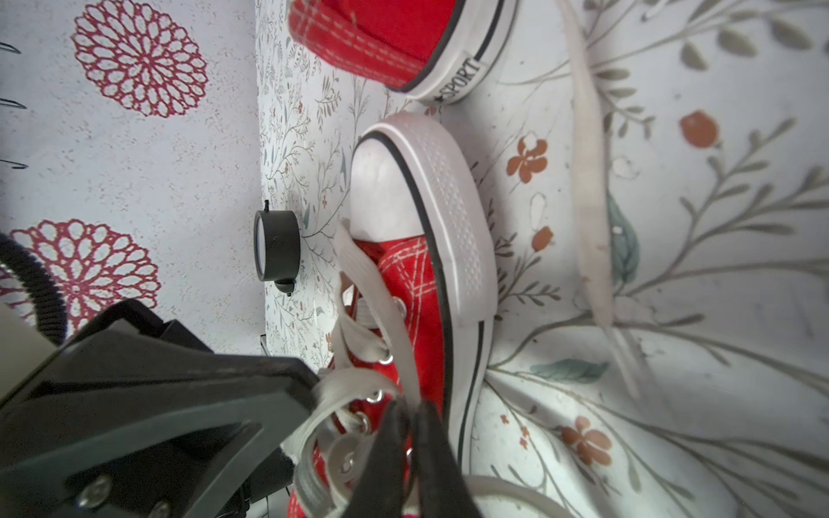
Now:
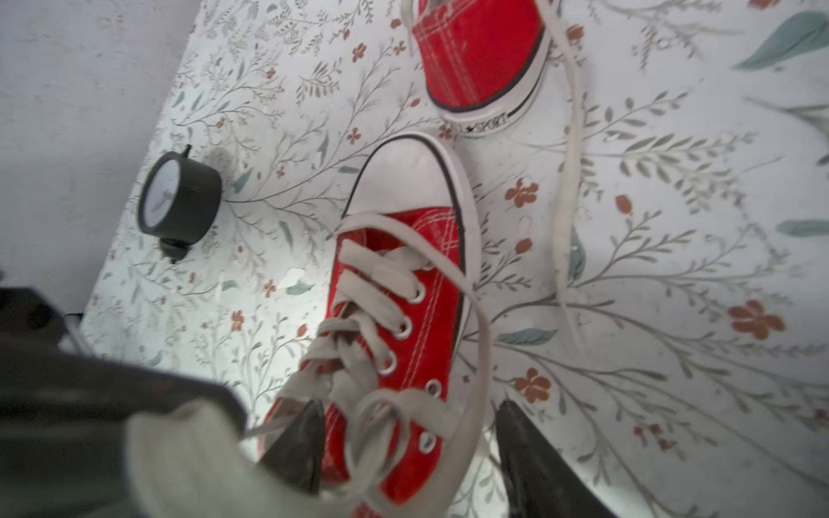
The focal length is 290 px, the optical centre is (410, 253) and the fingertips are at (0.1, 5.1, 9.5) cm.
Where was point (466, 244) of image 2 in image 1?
[447, 279]
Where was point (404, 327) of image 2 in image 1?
[375, 391]
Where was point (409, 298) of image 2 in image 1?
[377, 360]
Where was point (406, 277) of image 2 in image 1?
[366, 339]
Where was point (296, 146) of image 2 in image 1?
[327, 173]
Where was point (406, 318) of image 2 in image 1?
[377, 381]
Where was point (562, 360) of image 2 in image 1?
[623, 410]
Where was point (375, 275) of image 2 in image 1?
[344, 333]
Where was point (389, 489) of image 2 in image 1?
out of view
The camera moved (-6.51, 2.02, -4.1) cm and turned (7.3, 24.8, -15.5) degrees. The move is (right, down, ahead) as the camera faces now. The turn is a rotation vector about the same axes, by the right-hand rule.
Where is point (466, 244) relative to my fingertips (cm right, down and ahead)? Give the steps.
In image 1: (447, 279)
Lens distortion: small
With the camera's turn undone = (447, 279) rotated by (-7.3, -24.8, 15.5) degrees = (305, 311)
Shift in x = 305 - 466 = -161 px
Pixels from centre = 305 - 410 = -105 px
Depth = (focal length * move right - pixels from centre * move ahead) / shift = (290 * (-6.51) - (-105) * (-4.1)) / (-161) = (-1887.9 - 430.5) / (-161) = -2318.4 / (-161) = 14.4 cm
Right of the camera = (x - centre x) * depth / focal length = (466 - 410) * 14.4 / 290 = 2.8 cm
Down from the camera = (y - centre y) * depth / focal length = (244 - 253) * 14.4 / 290 = -0.4 cm
Offset = (right, down, depth) - fingertips = (2.8, -0.4, 14.4) - (0.1, 5.1, 9.5) = (2.7, -5.5, 4.9) cm
Is that point where the fingertips would close? no
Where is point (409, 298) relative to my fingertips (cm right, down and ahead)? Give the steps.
In image 1: (377, 360)
Lens distortion: small
With the camera's turn undone = (377, 360) rotated by (-7.3, -24.8, 15.5) degrees = (184, 394)
Shift in x = 184 - 409 = -225 px
Pixels from centre = 184 - 410 = -226 px
Depth = (focal length * move right - pixels from centre * move ahead) / shift = (290 * (-6.51) - (-226) * (-4.1)) / (-225) = (-1887.9 - 926.6) / (-225) = -2814.5 / (-225) = 12.5 cm
Right of the camera = (x - centre x) * depth / focal length = (409 - 410) * 12.5 / 290 = 0.0 cm
Down from the camera = (y - centre y) * depth / focal length = (298 - 253) * 12.5 / 290 = 1.9 cm
Offset = (right, down, depth) - fingertips = (0.0, 1.9, 12.5) - (0.1, 5.1, 9.5) = (-0.1, -3.2, 3.0) cm
Is that point where the fingertips would close? no
